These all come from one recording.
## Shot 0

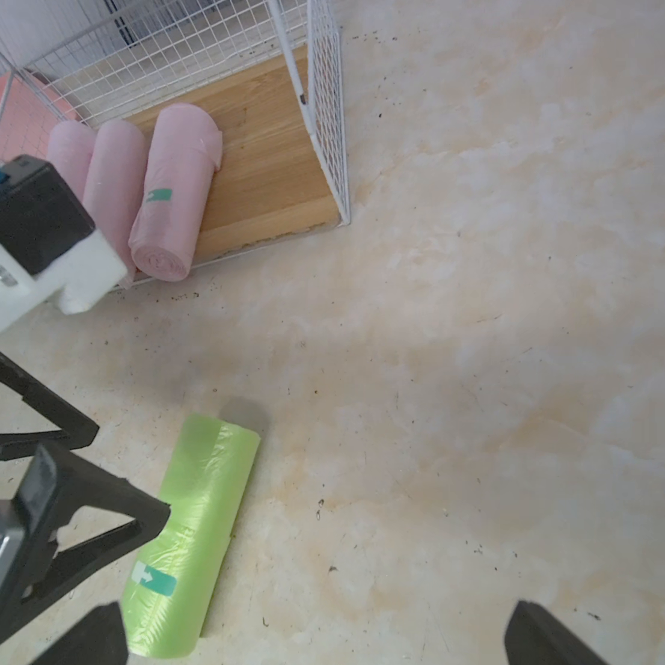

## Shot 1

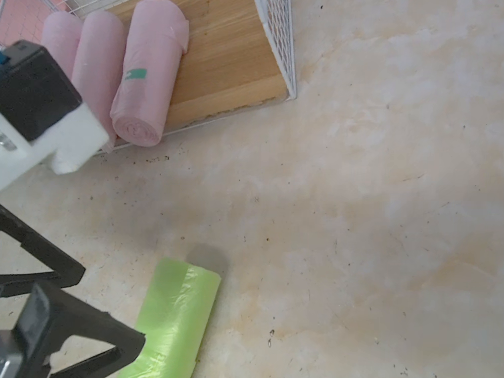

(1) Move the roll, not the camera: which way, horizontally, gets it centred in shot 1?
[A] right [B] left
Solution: [A] right
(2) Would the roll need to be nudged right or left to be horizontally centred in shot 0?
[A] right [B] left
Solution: [A] right
